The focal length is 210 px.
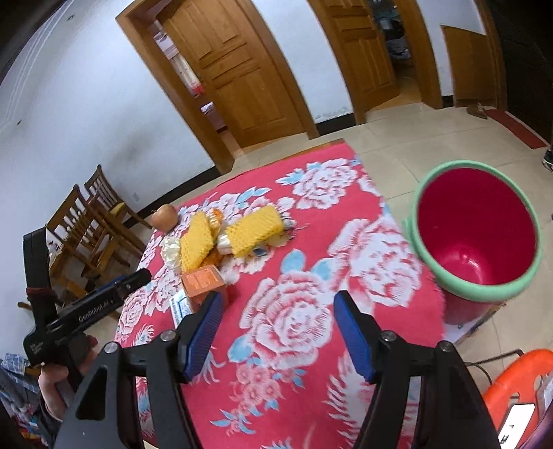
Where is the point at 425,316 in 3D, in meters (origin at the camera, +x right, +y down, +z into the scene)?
(0.143, 0.073, 0.158)

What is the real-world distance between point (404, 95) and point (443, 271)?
256.8 cm

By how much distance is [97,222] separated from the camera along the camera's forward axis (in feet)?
3.994

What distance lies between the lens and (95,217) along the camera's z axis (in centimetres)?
117.6

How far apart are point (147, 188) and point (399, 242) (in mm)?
2452

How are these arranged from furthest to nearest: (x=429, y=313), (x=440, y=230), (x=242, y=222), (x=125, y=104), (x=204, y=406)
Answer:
(x=125, y=104)
(x=440, y=230)
(x=242, y=222)
(x=204, y=406)
(x=429, y=313)

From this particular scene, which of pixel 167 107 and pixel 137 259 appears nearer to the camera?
pixel 167 107

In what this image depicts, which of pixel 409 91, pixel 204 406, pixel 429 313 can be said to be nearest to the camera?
pixel 429 313

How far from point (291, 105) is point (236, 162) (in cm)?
79.2

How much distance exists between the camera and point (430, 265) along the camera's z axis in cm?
21.5

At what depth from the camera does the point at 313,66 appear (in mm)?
1188

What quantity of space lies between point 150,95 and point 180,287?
1.847 m

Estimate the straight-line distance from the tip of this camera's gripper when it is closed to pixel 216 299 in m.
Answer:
0.039

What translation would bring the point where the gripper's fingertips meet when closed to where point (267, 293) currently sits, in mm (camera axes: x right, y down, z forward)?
(-13, 29, 127)

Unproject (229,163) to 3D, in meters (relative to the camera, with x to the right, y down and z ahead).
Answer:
(-0.466, -0.754, 1.956)

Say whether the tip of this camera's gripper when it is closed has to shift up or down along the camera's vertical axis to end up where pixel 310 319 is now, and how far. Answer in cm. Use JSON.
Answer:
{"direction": "down", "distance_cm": 4.8}

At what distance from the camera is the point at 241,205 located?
0.406 m

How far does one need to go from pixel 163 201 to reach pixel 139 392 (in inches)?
90.81

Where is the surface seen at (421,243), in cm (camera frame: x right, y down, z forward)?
(19.5, 0.5, 23.9)

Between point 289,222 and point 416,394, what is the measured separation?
0.875 feet

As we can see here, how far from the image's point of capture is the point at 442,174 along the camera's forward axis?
0.271 meters

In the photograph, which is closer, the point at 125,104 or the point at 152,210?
the point at 125,104

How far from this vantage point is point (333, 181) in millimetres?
339

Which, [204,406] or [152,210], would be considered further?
[152,210]

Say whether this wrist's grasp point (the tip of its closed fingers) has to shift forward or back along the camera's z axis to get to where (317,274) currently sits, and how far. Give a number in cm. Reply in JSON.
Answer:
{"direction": "forward", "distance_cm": 11.5}

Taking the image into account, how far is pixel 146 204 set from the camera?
2164 millimetres

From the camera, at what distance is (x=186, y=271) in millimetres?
312
